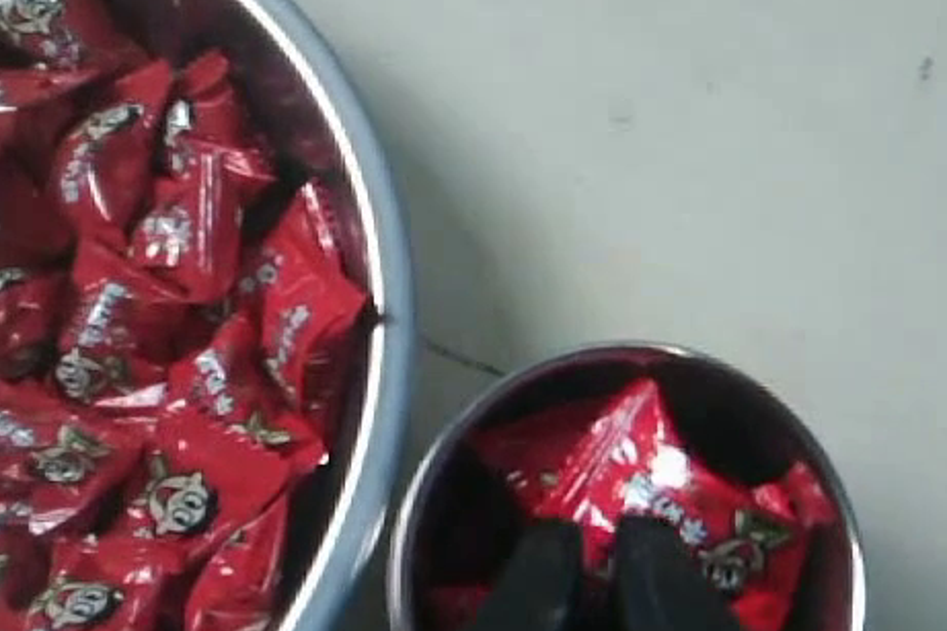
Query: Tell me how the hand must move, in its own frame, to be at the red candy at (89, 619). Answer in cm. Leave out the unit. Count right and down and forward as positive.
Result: [-9.1, 4.3, 5.2]
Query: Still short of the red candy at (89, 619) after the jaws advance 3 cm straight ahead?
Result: Yes.
